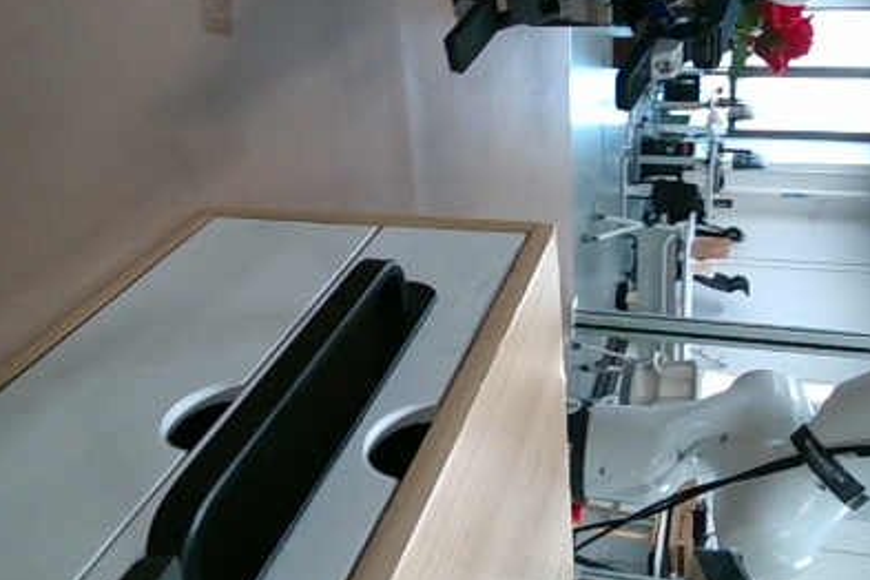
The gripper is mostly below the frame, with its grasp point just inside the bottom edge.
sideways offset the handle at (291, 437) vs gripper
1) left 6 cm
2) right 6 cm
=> 1
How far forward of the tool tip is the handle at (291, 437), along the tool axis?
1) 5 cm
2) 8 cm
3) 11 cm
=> 3
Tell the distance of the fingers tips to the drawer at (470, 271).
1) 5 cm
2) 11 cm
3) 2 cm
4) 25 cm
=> 4
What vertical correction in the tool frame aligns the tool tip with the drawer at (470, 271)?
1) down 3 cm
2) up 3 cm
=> 2
